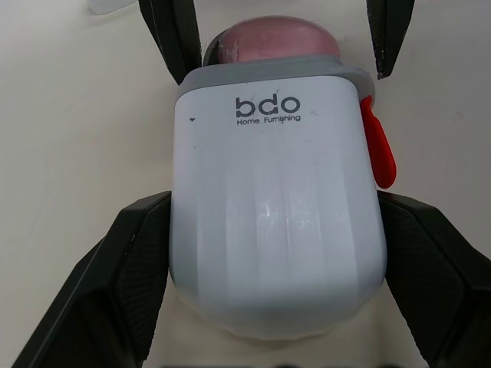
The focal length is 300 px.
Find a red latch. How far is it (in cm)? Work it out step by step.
Location: (377, 146)
Edges: (366, 97), (389, 187)
Size in the image = sqrt((389 - 366)**2 + (187 - 97)**2) = 93 px
Physical size ~ 3.4 cm
Depth = focal length * physical size / size in the image = 300 * 3.4 / 93 = 11.0 cm
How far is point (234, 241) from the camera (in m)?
0.07
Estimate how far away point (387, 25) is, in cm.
10.2
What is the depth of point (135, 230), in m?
0.07
